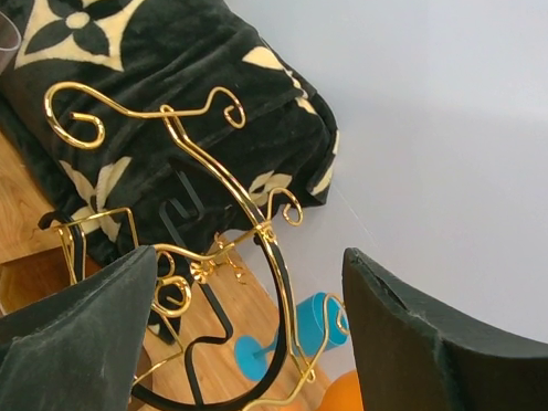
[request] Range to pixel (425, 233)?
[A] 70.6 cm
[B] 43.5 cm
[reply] [A] 70.6 cm
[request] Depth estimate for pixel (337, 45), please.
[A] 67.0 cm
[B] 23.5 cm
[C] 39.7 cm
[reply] [A] 67.0 cm
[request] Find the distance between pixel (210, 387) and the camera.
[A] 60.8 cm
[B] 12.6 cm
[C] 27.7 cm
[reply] [A] 60.8 cm
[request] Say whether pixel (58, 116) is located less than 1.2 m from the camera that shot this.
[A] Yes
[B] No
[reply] [A] Yes
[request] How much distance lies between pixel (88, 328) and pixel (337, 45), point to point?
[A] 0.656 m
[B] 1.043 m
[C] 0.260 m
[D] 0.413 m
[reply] [A] 0.656 m
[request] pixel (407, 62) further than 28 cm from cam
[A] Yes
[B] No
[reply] [A] Yes
